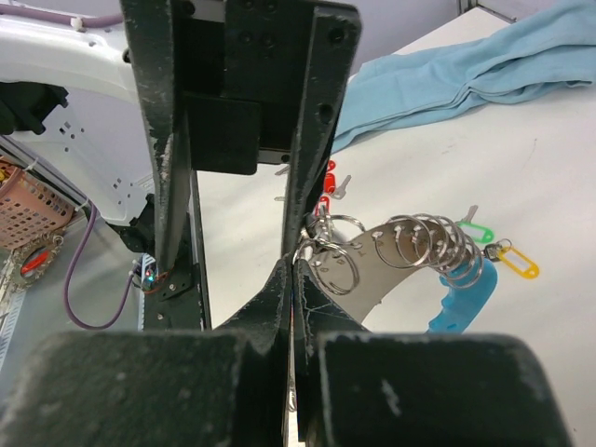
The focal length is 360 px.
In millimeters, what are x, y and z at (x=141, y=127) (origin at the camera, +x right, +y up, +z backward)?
(-359, 224, -828)

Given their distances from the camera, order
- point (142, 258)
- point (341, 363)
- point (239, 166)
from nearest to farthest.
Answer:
point (341, 363) < point (239, 166) < point (142, 258)

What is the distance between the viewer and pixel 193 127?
0.634 feet

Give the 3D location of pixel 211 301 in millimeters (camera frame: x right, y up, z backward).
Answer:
(-141, -125, -595)

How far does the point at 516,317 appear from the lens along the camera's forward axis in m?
0.398

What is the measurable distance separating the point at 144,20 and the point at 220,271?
1.681 ft

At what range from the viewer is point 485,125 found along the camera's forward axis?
1.864 ft

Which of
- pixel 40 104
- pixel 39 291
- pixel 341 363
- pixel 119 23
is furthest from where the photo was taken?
pixel 39 291

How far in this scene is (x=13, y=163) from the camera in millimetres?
798

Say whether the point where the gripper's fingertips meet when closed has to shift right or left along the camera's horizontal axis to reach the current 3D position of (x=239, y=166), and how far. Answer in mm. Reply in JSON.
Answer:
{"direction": "left", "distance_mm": 32}

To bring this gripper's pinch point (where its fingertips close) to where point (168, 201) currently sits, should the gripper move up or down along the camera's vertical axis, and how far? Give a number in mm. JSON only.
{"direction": "up", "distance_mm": 27}

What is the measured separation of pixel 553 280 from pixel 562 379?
0.107 metres

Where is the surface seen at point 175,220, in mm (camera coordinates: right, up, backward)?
(-56, 2, -166)

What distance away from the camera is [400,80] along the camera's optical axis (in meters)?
0.654

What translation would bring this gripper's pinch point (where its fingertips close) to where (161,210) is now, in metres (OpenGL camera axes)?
(-0.058, 0.023, -0.009)

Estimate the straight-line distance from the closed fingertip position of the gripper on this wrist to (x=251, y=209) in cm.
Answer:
54.2

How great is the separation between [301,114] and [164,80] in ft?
0.199

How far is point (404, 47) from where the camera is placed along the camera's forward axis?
30.60 inches

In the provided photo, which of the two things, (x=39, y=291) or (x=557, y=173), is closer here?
(x=557, y=173)

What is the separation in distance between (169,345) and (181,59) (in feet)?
0.534

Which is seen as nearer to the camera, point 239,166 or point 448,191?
point 239,166

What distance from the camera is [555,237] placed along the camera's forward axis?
0.429 meters

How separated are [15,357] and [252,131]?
0.810 m

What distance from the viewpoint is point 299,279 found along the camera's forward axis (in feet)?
0.381

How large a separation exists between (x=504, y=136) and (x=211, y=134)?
503mm

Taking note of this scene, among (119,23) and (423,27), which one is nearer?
(119,23)

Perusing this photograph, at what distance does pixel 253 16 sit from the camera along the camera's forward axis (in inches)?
6.23
